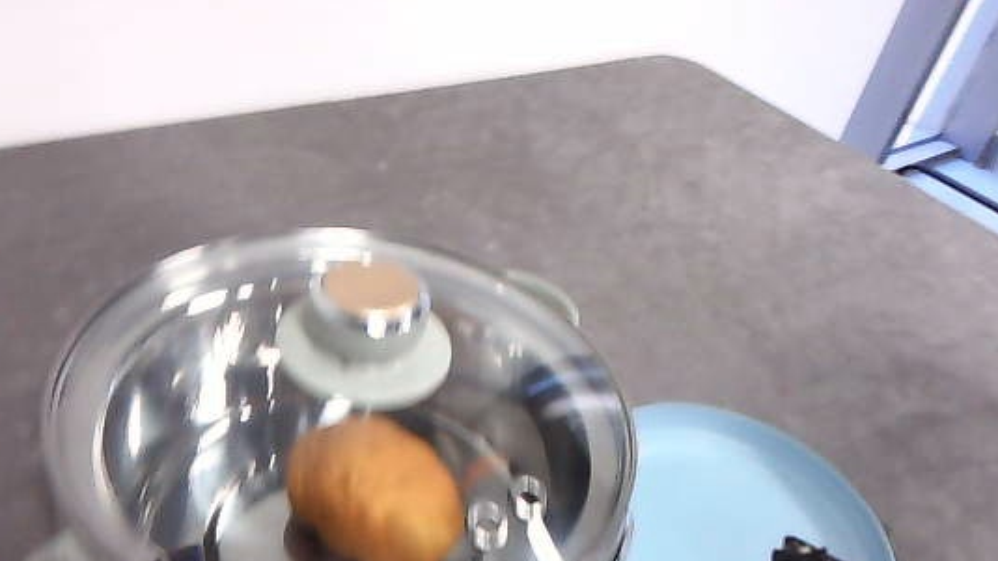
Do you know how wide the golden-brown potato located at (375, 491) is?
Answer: Approx. 8.8 cm.
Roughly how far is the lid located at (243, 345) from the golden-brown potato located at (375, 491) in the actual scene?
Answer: Approx. 10.7 cm.
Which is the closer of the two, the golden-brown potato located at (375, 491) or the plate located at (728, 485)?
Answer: The golden-brown potato.
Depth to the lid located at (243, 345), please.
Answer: Approx. 41.5 cm.
